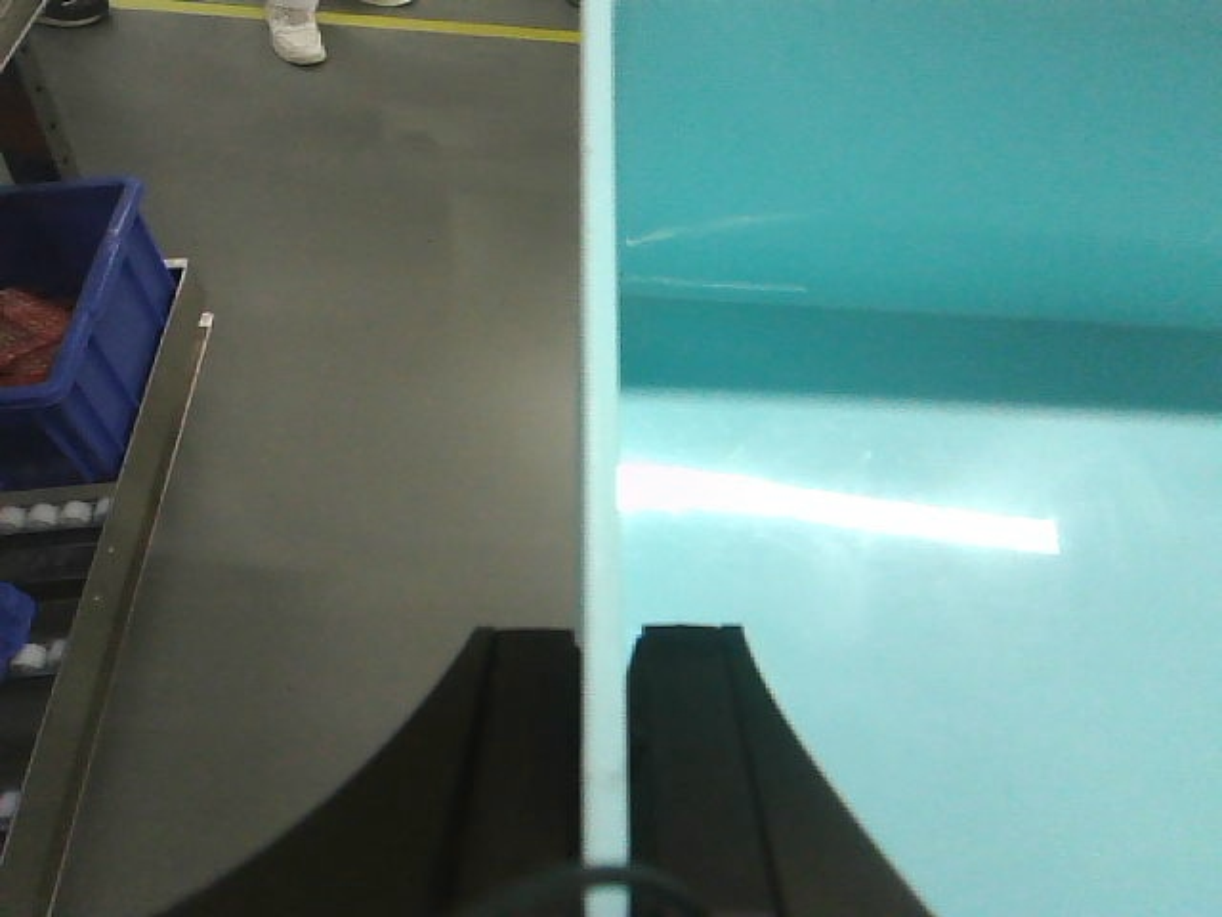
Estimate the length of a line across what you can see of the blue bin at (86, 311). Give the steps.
Actual size ≈ 39.7 cm
Edge pixels: (86, 182), (86, 480)
Size in the image = 480 - 182 = 298 px
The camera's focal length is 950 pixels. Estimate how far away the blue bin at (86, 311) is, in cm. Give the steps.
Distance from the camera = focal length · actual size / size in the image = 950 · 39.7 / 298 = 126.6 cm
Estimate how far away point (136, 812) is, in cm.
116.8
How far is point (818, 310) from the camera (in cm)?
24.0
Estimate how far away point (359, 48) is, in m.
2.371
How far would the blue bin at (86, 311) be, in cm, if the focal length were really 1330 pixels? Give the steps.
Distance from the camera = focal length · actual size / size in the image = 1330 · 39.7 / 298 = 177.2 cm
